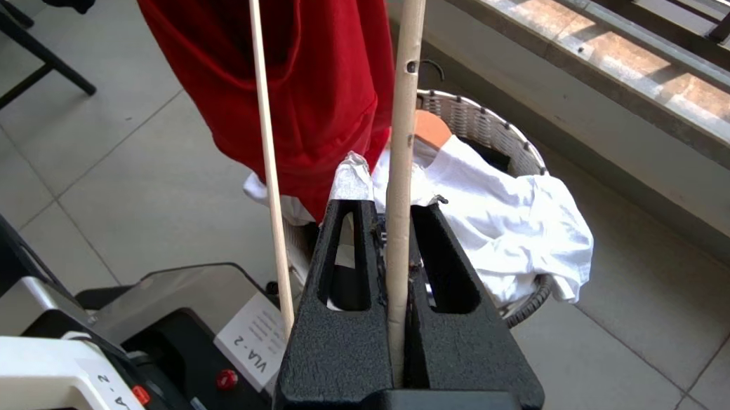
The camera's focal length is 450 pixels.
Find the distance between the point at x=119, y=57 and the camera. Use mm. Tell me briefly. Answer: About 1190 mm.
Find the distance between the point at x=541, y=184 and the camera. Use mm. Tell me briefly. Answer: About 569 mm.
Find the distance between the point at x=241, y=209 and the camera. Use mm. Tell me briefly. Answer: About 999 mm.
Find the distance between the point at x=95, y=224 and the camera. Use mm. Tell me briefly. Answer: About 1032 mm.
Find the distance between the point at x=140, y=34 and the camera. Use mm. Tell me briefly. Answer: About 1210 mm.
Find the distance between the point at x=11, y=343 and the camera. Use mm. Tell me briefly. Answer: About 355 mm.
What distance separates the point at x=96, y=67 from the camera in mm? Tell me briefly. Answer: The depth is 1188 mm.
